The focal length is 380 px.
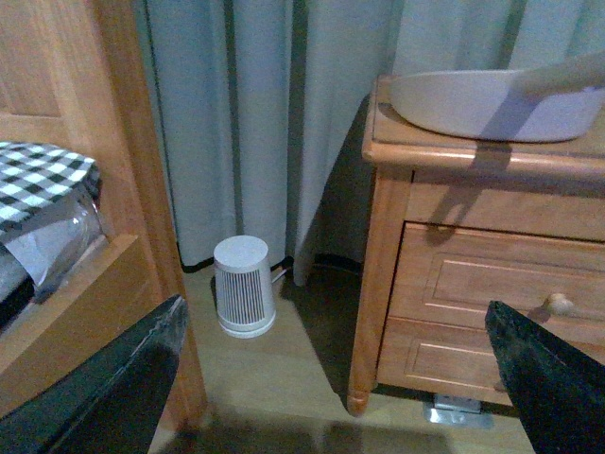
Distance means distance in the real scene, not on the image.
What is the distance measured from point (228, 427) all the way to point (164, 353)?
629 millimetres

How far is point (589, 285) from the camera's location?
426 mm

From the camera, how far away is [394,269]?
0.476 metres

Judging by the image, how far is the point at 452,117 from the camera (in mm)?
396

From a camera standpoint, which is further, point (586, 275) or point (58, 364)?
point (586, 275)

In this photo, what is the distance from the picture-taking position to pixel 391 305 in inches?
19.92

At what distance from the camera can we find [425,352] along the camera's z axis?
53.9cm

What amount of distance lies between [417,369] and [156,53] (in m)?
0.707

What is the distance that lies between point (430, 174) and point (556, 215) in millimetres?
143

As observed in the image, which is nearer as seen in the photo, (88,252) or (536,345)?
(536,345)

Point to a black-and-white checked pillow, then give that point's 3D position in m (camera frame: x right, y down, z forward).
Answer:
[43,176], at (-0.223, -0.048, 0.322)

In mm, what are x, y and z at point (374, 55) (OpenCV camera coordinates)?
(130, -315, 669)

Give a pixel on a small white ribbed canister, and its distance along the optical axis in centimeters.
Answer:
(245, 288), 77.4 centimeters

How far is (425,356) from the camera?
54.4 cm

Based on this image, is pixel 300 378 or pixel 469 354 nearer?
pixel 469 354

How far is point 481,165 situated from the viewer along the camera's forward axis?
1.230ft

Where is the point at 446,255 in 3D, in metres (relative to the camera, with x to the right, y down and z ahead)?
(0.172, 0.028, 0.448)

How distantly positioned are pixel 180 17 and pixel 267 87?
0.630ft

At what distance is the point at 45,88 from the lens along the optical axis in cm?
34.1
